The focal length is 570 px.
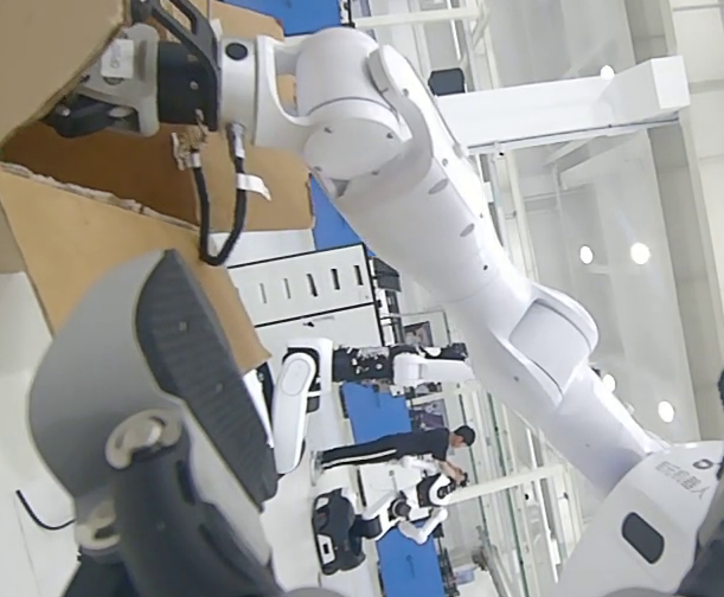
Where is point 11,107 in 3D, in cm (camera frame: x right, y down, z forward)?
(-11.9, -6.5, 21.1)

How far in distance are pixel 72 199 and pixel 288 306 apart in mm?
3213

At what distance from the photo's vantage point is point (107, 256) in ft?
0.990

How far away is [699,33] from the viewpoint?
4.471 m

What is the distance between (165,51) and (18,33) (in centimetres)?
20.3

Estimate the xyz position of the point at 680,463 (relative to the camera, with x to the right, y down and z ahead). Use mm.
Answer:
(282, 151, 469)

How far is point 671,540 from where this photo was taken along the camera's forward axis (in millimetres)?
415

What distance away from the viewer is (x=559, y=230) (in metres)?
6.664

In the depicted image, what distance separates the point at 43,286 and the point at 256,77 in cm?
22.2

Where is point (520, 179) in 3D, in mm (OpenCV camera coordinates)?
(1951, -1477, 6765)

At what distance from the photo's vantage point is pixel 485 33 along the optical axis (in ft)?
20.404

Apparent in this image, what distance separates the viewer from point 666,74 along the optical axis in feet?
15.126

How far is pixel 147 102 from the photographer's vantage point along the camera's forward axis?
0.391 metres

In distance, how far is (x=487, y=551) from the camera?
6.560 meters

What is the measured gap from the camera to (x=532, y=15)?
6034 mm
